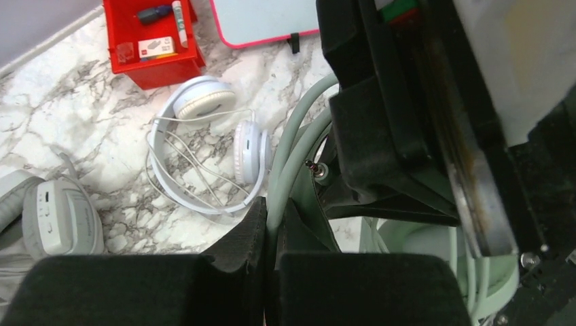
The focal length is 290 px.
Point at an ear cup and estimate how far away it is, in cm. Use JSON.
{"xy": [208, 98], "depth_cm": 41.0}
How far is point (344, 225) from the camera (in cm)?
45.4
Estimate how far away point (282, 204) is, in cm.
11.4
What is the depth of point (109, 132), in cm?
47.1
